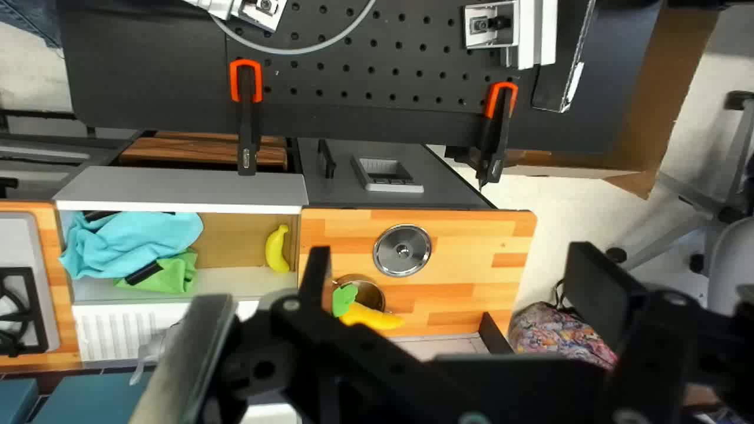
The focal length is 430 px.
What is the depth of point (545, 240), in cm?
153.7
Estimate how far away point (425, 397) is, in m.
0.073
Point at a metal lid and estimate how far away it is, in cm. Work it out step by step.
Position in the image: (404, 245)
Opposite edges: (373, 250), (430, 250)
Size in the image = 430 - 373 = 57 px
True size ≈ 9.7 cm
Distance = focal length · true size / size in the image = 430 · 9.7 / 57 = 73.2 cm
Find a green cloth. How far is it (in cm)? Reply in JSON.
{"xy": [171, 280], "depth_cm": 69.7}
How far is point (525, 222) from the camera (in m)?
0.741
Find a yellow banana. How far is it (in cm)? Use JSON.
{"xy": [273, 246], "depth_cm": 76.6}
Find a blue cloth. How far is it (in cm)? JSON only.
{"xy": [119, 242], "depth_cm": 67.3}
